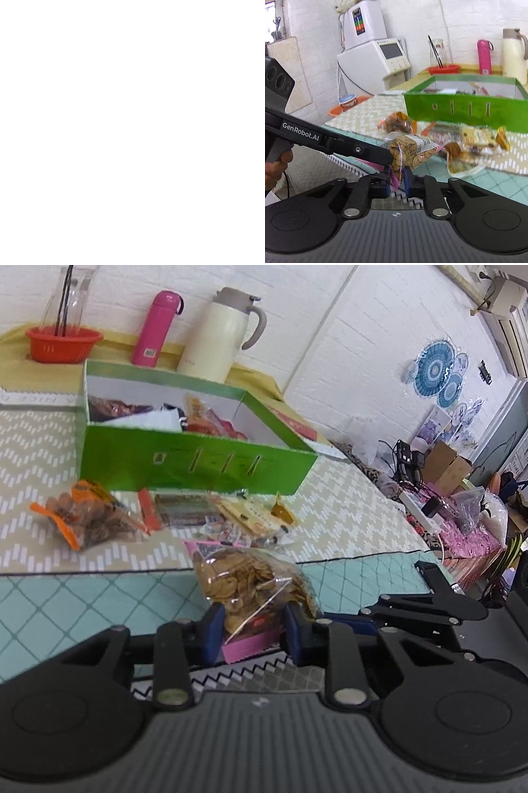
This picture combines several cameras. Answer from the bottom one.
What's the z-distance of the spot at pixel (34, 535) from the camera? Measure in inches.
Roughly 7.2 in.
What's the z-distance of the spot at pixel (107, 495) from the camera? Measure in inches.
Roughly 7.9 in.
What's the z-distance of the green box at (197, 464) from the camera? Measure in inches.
Roughly 11.4 in.
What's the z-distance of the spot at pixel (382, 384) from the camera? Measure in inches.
Roughly 41.7 in.
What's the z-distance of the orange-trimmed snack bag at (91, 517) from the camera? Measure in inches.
Roughly 7.3 in.
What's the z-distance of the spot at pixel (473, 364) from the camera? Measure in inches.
Roughly 45.6 in.
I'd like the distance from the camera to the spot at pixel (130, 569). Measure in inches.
Estimated at 8.3 in.
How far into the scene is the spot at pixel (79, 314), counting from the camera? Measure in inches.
16.5 in from the camera.
